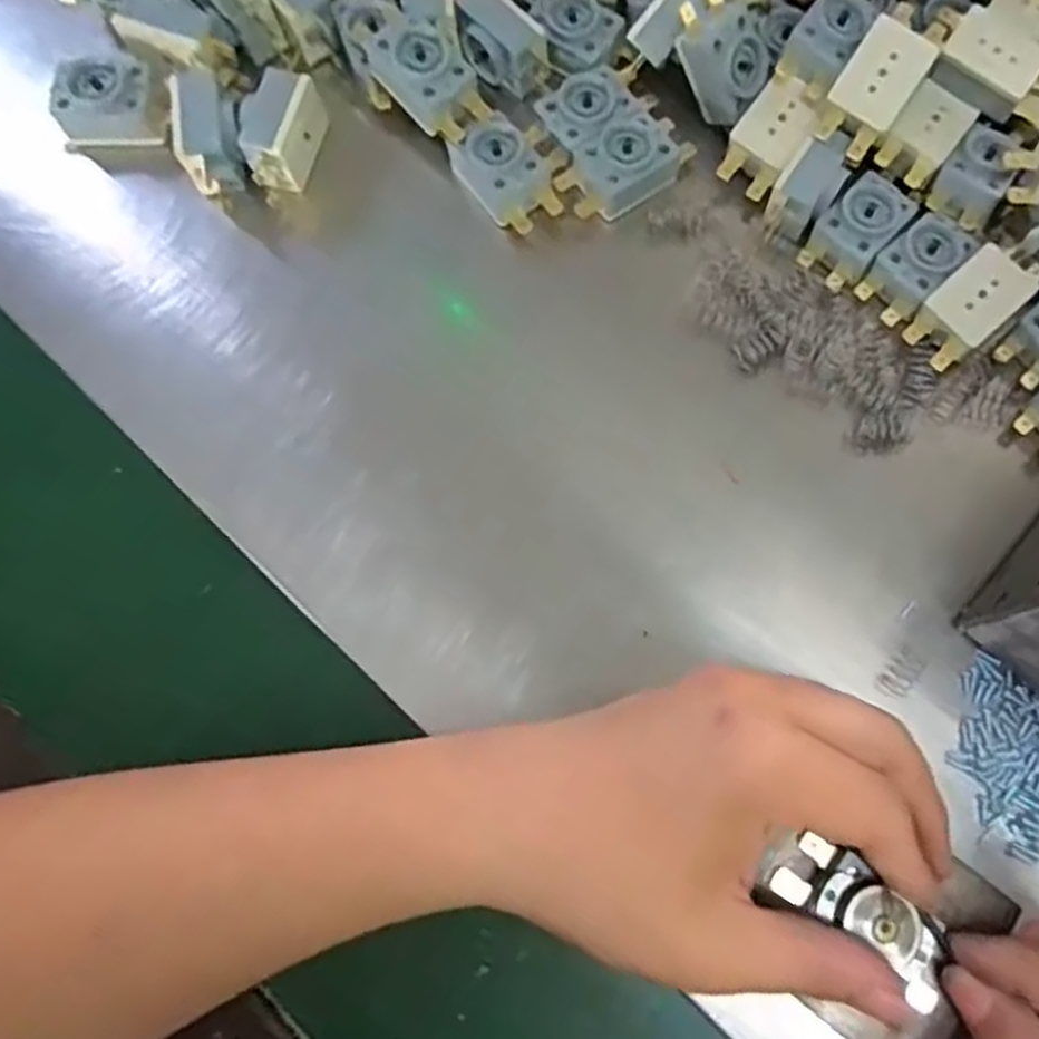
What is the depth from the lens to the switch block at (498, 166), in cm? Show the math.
Edges: (470, 124), (531, 229)
Actual size parallel to the image plane ≈ 4.8 cm
Size in the image = sqrt((531 - 470)^2 + (229 - 124)^2) = 121 px
Focal length ≈ 860 px
Distance = focal length * actual size / size in the image = 860 * 4.8 / 121 = 34.1 cm
